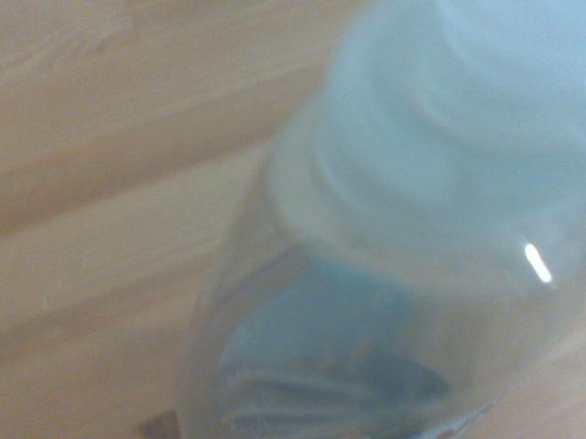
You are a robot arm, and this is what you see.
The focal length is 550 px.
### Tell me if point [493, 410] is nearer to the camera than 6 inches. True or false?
False

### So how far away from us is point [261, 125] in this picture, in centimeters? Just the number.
29.9

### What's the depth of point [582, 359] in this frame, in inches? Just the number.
10.4

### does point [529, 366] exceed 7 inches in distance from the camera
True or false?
True

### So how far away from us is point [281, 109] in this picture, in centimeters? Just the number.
30.3

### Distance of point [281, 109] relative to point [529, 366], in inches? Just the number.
7.1

